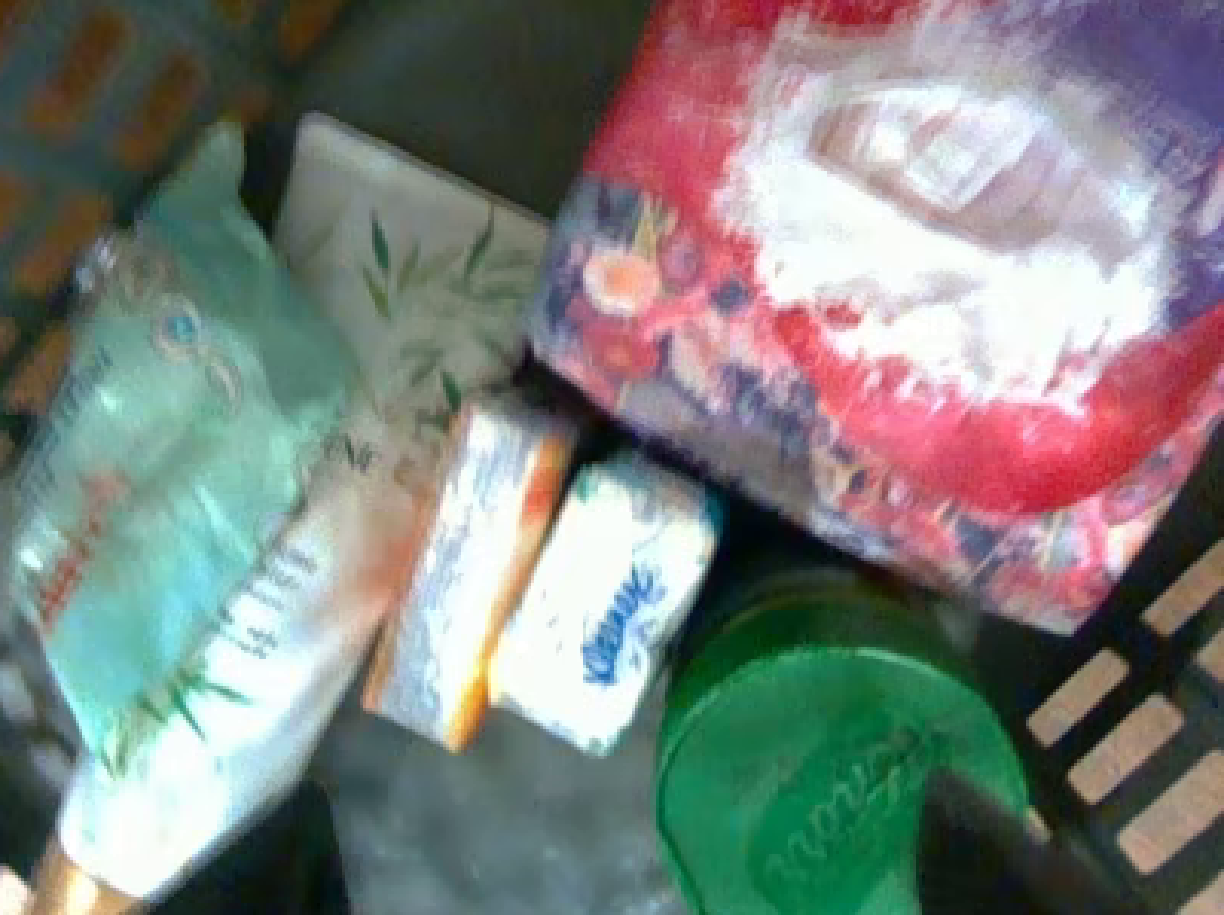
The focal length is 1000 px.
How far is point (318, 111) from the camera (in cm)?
23.5
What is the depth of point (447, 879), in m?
0.279
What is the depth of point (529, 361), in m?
0.233
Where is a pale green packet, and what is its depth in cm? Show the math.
Location: (199, 398)
Opposite edges: (86, 745), (249, 221)
Size in pixels = sqrt((249 - 86)^2 + (745 - 221)^2) = 549 px
Actual size: about 12.0 cm
Distance from the camera = focal length * actual size / size in pixels = 1000 * 12.0 / 549 = 21.9 cm
